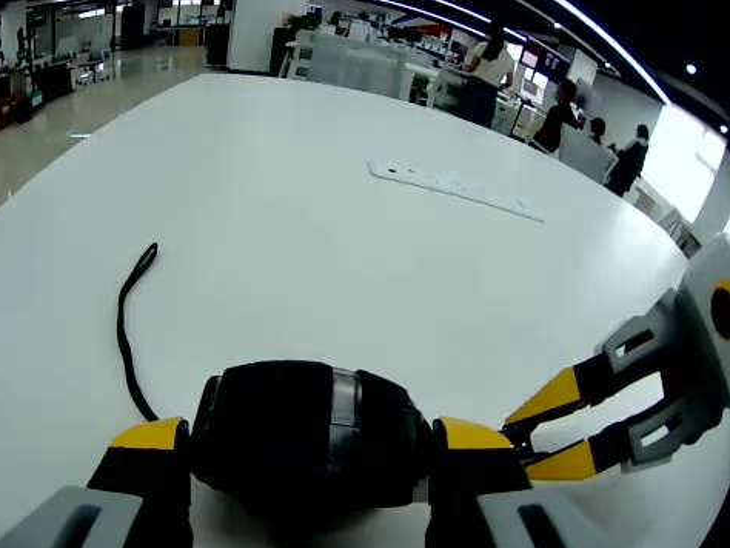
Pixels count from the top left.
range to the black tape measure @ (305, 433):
79 mm.
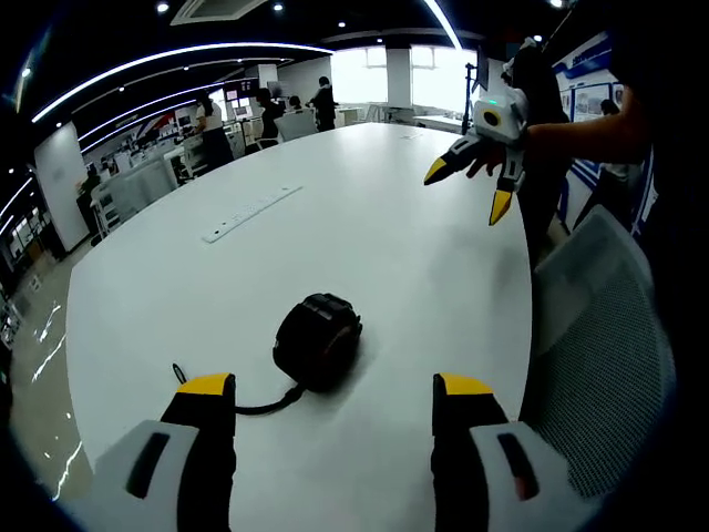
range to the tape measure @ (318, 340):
177 mm.
